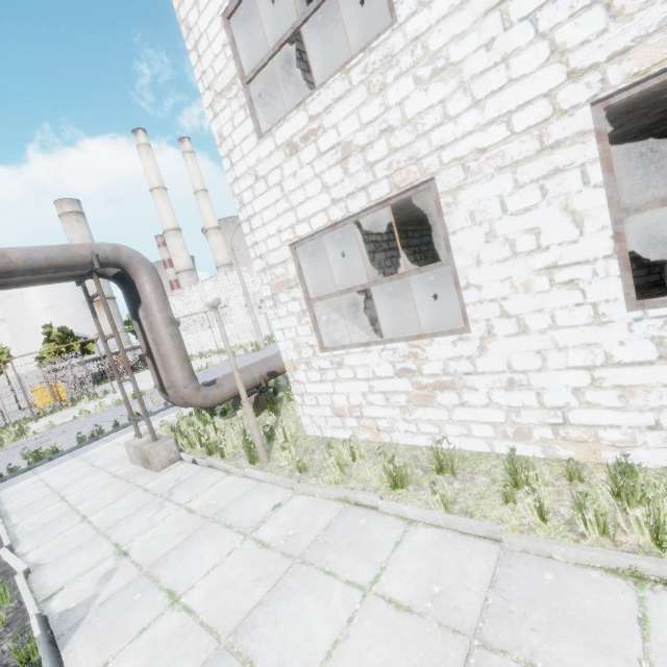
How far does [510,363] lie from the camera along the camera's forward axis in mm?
4340

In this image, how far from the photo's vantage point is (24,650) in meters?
3.47

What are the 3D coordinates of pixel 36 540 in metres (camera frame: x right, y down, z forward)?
(-5.42, 3.78, 6.09)

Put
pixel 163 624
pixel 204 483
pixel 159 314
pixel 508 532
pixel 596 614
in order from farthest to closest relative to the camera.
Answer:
pixel 159 314, pixel 204 483, pixel 163 624, pixel 508 532, pixel 596 614

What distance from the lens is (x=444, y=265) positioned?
4.56m

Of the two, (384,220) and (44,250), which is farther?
(384,220)

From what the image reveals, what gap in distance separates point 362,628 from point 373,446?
321 cm

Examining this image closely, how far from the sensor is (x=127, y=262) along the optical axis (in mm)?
7816

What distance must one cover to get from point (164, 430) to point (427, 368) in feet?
29.5

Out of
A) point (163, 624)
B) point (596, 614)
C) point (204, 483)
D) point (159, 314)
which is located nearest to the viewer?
point (596, 614)

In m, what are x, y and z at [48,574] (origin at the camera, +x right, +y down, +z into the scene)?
(-4.15, 3.52, 4.86)

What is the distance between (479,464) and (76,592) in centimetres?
565

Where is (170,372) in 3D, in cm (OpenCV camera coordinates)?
(-408, 98, 834)

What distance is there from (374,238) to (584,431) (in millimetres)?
7469

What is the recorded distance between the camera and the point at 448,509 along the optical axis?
13.0 ft

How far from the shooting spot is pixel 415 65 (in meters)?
4.09

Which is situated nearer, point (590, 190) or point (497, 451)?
point (590, 190)

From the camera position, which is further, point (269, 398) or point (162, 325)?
point (269, 398)

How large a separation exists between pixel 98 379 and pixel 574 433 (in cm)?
4865

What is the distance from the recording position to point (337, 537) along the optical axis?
13.2 feet

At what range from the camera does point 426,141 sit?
4242 mm

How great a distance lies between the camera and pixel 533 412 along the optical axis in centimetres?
433

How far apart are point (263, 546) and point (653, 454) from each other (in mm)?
4666
